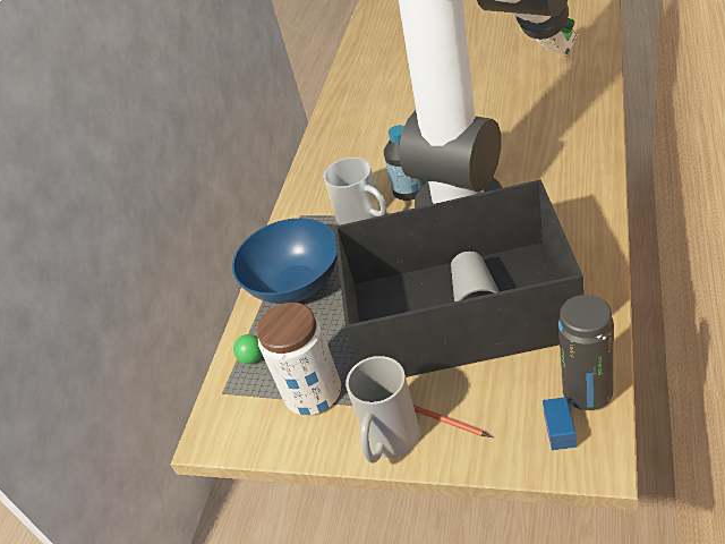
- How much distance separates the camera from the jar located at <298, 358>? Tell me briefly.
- In camera coordinates, the jar located at <298, 358> has a depth of 101 centimetres.
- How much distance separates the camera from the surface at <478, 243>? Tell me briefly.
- In camera coordinates, the surface at <478, 243> has a depth of 121 centimetres.
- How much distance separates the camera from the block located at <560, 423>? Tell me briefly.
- In camera coordinates, the block located at <560, 423> has a depth of 97 centimetres.
